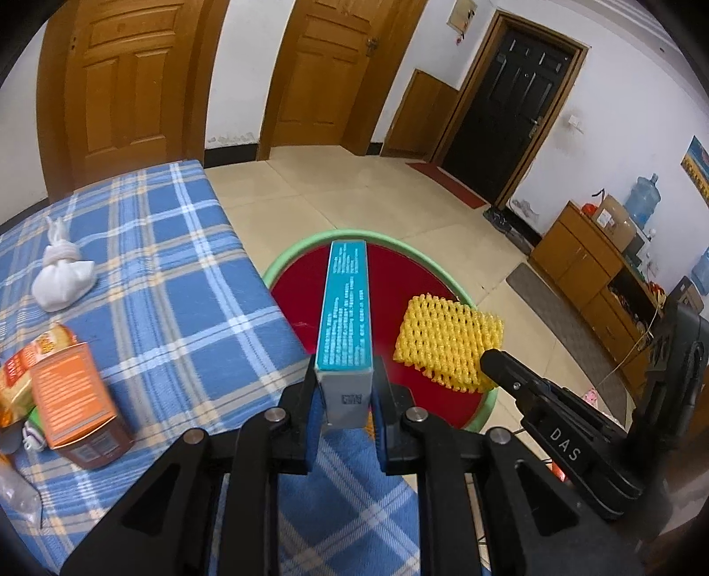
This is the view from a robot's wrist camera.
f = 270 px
Query: Compared with the blue plaid table seen at (x=177, y=283), is the teal-and-white medicine box seen at (x=345, y=309) closer to the camera? Yes or no?
Result: Yes
Query: What is the distance between the camera and the spot at (x=531, y=313)? Use m. Roughly is fine.
Result: 1.3 m
Query: whether the spot at (x=460, y=301) is farther from the viewer than the spot at (x=365, y=111)
Yes or no?
Result: No
Query: Tell me how far into the scene the spot at (x=467, y=140) sits, measured from the camera. Use m. Roughly is fine.
Result: 2.3 m
Query: Let me know the depth of the spot at (x=323, y=258). Use m. Roughly is fine.
Result: 0.3 m
Query: Can you see whether the spot at (x=462, y=146) or the spot at (x=534, y=305) is farther from the camera?
Result: The spot at (x=462, y=146)
Query: Distance from the teal-and-white medicine box seen at (x=345, y=309) to the spot at (x=462, y=146)? Use m. Roughly is fine.
Result: 2.9 m
